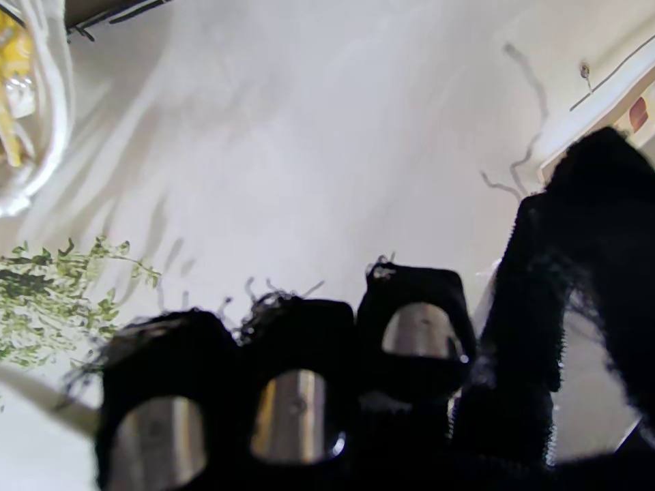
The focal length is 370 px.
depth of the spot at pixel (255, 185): 38 centimeters
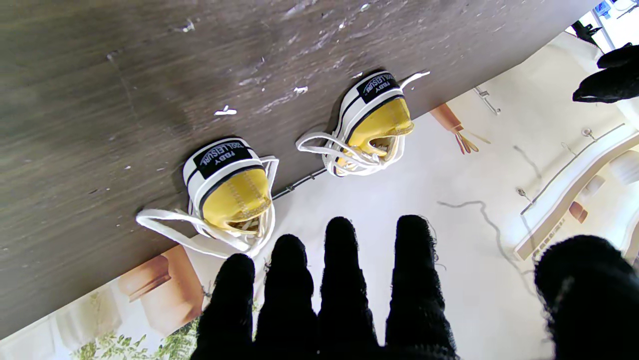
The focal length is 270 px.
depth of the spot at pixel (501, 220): 57 centimeters
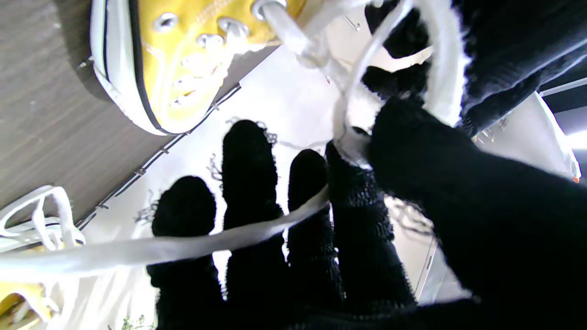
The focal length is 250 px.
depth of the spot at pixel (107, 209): 37 centimeters
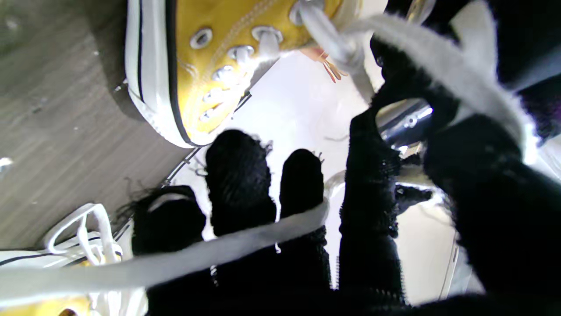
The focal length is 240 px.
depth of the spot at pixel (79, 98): 12 centimeters
